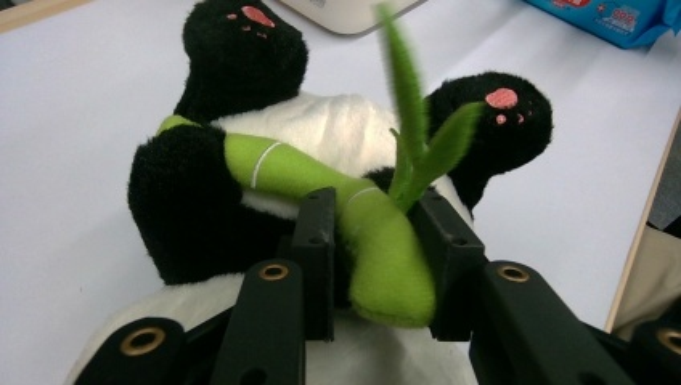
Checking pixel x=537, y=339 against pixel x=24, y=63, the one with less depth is pixel x=537, y=339.
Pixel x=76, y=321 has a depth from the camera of seven inches.
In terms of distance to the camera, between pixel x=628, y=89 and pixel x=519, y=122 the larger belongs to pixel x=628, y=89.
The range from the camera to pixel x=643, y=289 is fourteen inches.
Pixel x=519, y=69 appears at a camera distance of fourteen inches.
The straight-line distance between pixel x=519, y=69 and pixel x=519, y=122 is ten inches.
